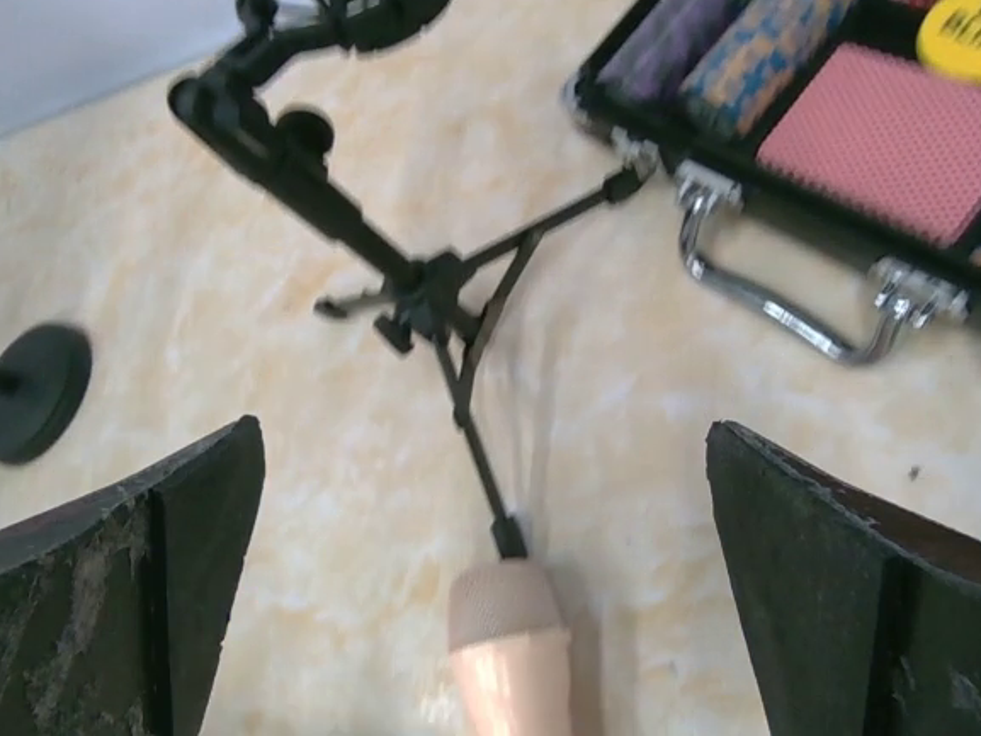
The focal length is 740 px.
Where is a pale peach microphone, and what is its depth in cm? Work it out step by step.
Pixel: (505, 616)
Endpoints: (449, 649), (568, 645)
Apparent span = sqrt((568 - 449)**2 + (649 - 645)**2) = 119 px
Physical span ~ 4.4 cm
Depth = focal length * physical span / apparent span = 740 * 4.4 / 119 = 27.4 cm
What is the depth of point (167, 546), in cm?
10.5
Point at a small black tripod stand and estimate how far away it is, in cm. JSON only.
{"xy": [34, 383], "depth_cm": 52.3}
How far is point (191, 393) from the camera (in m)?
0.468
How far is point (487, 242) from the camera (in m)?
0.407
